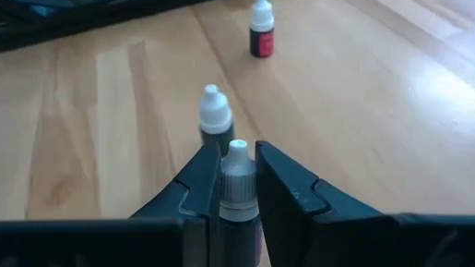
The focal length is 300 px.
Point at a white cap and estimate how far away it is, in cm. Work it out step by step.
Pixel: (214, 108)
Edge pixels: (200, 109), (230, 109)
Size in the image = 230 - 200 = 30 px
True size ≈ 1.5 cm
Distance = focal length · true size / size in the image = 300 · 1.5 / 30 = 15.0 cm
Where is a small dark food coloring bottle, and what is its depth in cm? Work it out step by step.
Pixel: (262, 23)
Edge pixels: (250, 25), (273, 25)
Size in the image = 273 - 250 = 23 px
True size ≈ 1.7 cm
Distance = focal length · true size / size in the image = 300 · 1.7 / 23 = 22.2 cm
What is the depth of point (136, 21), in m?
0.30
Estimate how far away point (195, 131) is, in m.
0.19
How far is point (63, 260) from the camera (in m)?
0.04
